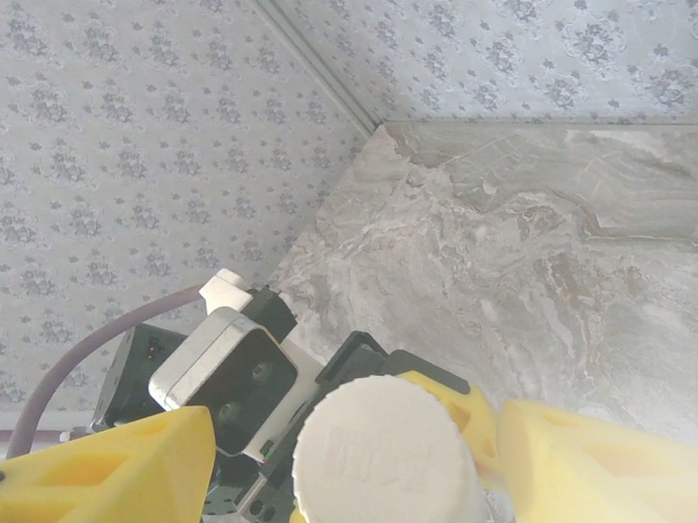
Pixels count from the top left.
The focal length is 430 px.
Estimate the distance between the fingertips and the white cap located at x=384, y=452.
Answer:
2.0 cm
